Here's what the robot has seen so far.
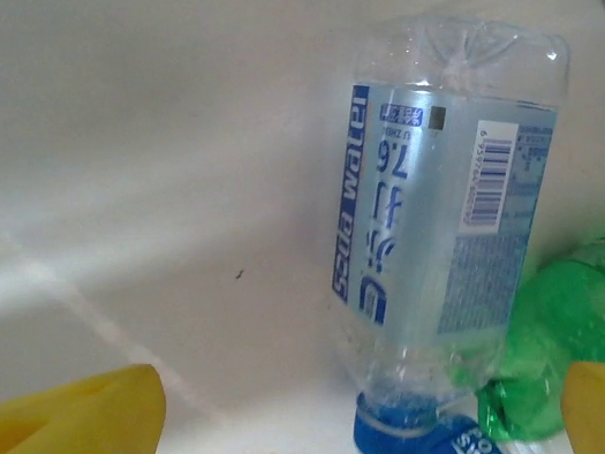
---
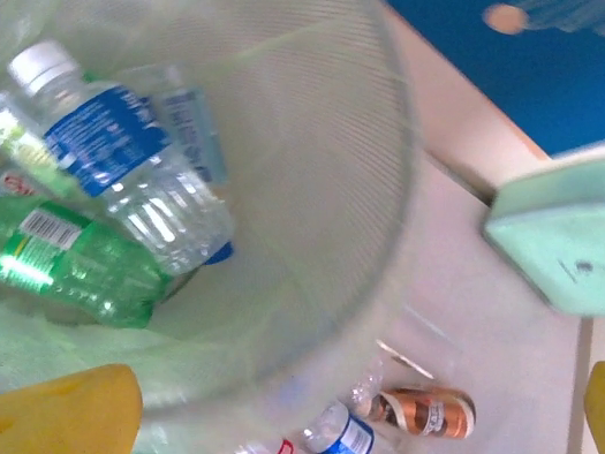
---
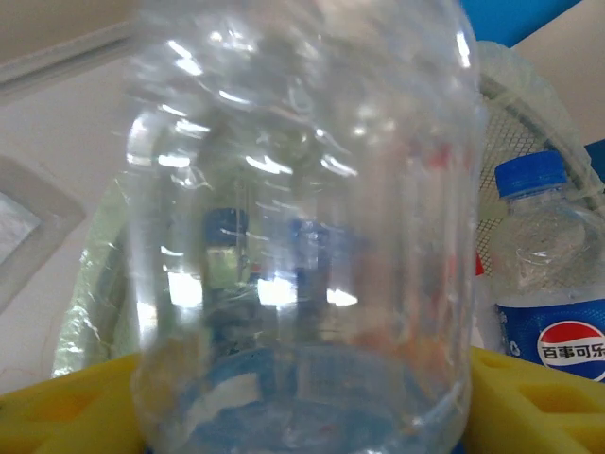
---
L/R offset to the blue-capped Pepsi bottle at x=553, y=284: right: 11 cm
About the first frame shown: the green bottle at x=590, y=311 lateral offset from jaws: right: 9 cm
